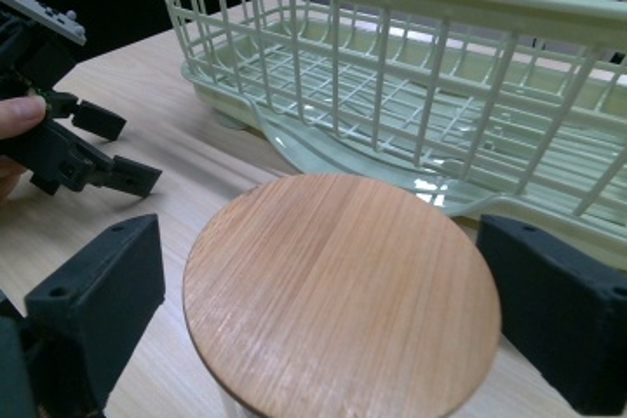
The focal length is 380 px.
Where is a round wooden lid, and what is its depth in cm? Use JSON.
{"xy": [342, 288], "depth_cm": 8.1}
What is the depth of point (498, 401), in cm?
18.2
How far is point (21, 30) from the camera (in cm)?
21.8
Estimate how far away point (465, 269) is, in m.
0.085
